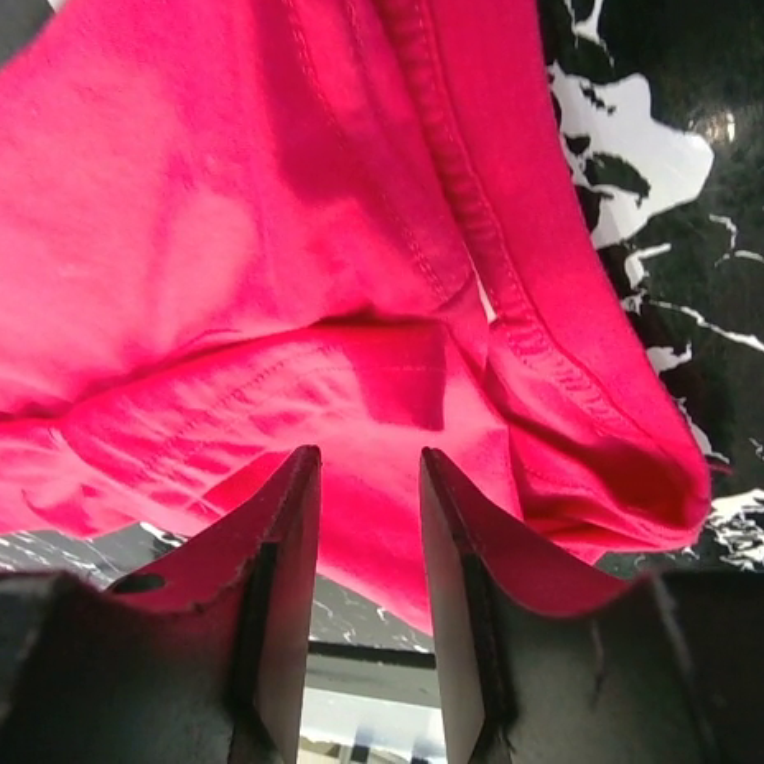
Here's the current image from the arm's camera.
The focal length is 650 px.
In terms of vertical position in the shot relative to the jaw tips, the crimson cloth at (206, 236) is further up.
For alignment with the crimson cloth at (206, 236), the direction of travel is left.
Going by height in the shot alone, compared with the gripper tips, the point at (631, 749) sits lower.
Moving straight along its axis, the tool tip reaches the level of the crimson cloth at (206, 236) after 4.5 cm.
